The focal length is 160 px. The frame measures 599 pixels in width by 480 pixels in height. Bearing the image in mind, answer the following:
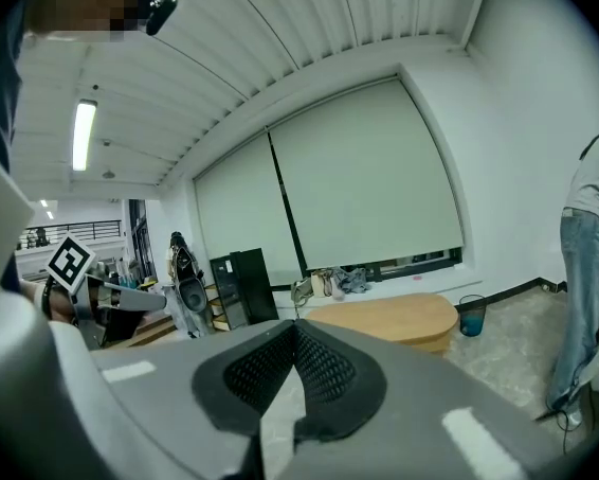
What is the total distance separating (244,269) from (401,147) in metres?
1.830

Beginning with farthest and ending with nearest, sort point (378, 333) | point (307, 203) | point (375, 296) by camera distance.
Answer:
point (307, 203), point (375, 296), point (378, 333)

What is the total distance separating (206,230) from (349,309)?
2.473 meters

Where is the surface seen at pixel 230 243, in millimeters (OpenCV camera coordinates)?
(-1034, 47, 2259)

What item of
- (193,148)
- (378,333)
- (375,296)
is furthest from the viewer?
(193,148)

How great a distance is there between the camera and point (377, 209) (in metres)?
1.429

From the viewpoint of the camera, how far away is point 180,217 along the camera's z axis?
7.992ft

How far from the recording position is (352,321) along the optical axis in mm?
904

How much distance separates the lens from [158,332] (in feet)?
5.911

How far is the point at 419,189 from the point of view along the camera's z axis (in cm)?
122.4

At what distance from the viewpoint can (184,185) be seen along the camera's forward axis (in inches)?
91.52

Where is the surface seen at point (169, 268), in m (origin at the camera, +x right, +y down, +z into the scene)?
(-1.733, 0.384, 1.759)

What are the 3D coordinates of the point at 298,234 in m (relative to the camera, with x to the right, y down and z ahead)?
(-0.006, -0.062, 1.843)

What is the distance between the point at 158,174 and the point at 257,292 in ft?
9.965

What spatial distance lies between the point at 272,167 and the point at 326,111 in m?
0.897

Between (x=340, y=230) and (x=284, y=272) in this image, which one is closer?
(x=340, y=230)

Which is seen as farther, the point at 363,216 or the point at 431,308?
the point at 363,216

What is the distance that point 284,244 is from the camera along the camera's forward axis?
1.901m

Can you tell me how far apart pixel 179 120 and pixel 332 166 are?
2.008 meters

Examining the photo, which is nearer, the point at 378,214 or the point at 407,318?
the point at 407,318

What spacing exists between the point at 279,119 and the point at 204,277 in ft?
8.626

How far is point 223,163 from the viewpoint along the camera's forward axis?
2138 millimetres

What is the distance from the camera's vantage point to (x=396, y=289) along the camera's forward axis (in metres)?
1.268
